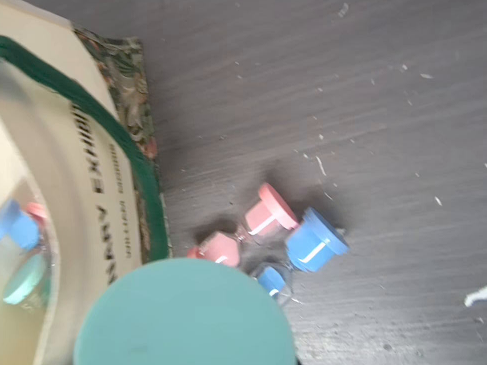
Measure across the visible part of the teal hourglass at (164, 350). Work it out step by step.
Real span ~ 4.2 cm
Edges: (74, 350), (295, 350)
Span in the image = 295 - 74 = 221 px
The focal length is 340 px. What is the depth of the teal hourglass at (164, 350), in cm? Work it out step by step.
Depth = focal length * real span / span in the image = 340 * 4.2 / 221 = 6.5 cm
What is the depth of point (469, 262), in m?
0.267
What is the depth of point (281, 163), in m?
0.326
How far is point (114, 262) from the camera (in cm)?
19.8
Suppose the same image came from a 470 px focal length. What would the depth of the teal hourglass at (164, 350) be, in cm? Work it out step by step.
Depth = focal length * real span / span in the image = 470 * 4.2 / 221 = 8.9 cm
